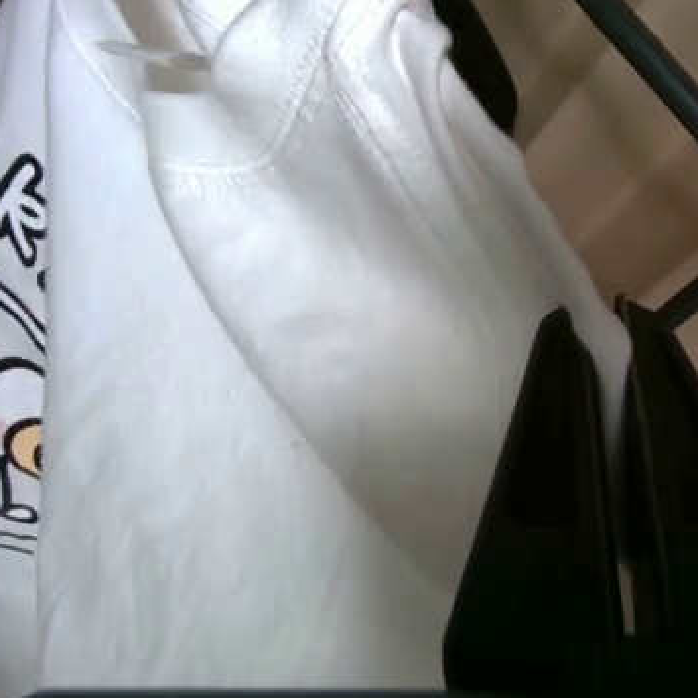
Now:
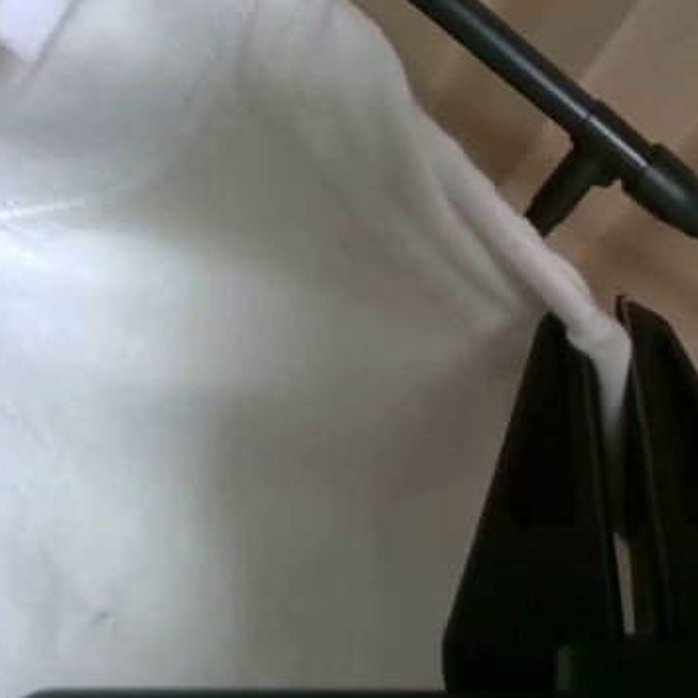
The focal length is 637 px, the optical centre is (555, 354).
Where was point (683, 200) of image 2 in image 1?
out of view
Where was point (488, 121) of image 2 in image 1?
[695, 198]
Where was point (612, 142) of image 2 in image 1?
out of view
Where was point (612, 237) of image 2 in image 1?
out of view
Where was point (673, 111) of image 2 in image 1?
out of view
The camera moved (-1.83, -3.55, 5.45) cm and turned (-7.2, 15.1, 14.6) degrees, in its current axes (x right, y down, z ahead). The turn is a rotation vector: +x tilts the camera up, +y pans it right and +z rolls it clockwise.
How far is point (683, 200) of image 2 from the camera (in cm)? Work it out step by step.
Match in image 1: out of view, so can't triangulate
Depth ≈ 33.7 cm
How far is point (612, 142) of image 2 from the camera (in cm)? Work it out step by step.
Match in image 1: out of view, so can't triangulate
Depth ≈ 32.9 cm
